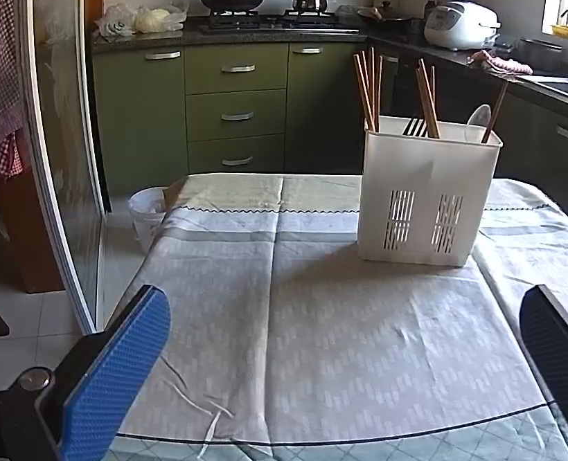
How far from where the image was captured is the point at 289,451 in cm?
29.1

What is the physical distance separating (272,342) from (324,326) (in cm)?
5.4

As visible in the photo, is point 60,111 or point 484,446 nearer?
point 484,446

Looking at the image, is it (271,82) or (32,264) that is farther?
(271,82)

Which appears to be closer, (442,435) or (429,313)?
(442,435)

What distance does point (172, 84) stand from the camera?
1.717 metres

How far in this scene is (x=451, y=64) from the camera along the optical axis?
135.3 centimetres

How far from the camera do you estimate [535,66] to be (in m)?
1.397

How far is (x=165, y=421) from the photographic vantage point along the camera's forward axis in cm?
30.9

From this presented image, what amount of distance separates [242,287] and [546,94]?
104.5 centimetres

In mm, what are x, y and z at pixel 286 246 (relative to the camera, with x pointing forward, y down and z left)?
(522, 19, -3)

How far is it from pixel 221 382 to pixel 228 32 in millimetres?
1703

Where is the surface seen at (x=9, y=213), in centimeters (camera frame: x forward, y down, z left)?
(124.7, -2.3, 94.9)

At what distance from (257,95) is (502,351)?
5.597 feet

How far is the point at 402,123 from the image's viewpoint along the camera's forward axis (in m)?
0.456

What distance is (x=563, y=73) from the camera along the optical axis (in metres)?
1.342

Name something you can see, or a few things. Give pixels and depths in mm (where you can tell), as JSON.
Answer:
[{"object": "white plastic utensil holder", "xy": [427, 196], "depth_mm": 434}, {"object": "grey-green patterned cloth", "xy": [347, 342], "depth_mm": 388}, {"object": "small bin", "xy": [149, 210], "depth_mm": 1713}, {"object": "glass sliding door", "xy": [64, 64]}, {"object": "white spoon", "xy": [478, 122], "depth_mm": 432}]

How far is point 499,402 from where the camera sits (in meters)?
0.312
